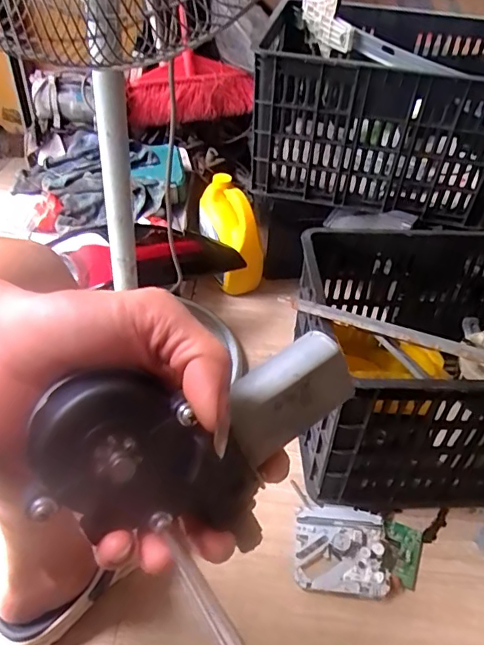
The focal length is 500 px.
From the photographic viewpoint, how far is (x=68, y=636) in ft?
2.01

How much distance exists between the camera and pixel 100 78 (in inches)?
23.05

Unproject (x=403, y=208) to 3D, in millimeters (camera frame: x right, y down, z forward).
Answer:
(322, -228, 1009)

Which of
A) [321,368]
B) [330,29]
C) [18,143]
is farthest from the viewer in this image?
[18,143]

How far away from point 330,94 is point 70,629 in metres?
0.87

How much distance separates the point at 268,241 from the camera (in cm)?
117.2

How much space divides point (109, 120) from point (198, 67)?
68.9 cm

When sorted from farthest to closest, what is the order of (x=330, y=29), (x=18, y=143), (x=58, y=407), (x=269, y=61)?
(x=18, y=143) → (x=330, y=29) → (x=269, y=61) → (x=58, y=407)

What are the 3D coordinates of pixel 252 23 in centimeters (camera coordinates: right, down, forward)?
(2.8, -78.6, 132.8)

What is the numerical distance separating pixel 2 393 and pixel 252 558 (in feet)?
1.89

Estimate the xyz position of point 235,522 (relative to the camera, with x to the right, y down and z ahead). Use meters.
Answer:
(-0.003, 0.091, 0.230)

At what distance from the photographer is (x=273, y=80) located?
32.96 inches

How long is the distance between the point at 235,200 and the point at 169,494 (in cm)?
89.0

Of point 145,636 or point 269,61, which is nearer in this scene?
point 145,636

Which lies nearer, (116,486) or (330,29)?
(116,486)

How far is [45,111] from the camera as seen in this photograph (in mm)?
1183

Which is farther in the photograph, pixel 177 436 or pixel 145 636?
pixel 145 636

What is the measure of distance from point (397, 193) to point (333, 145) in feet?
0.56

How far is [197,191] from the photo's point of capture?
1.23 metres

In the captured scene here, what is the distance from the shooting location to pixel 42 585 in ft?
1.82

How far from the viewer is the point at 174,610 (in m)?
0.64

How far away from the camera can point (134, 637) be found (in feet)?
2.03

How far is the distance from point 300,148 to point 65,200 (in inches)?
19.35
